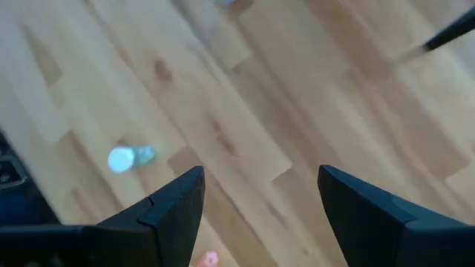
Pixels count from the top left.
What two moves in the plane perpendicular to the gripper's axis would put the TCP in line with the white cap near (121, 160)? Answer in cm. Left by 14.6 centimeters, down by 6.7 centimeters.
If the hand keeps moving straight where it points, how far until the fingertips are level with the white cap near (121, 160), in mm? About 143 millimeters.
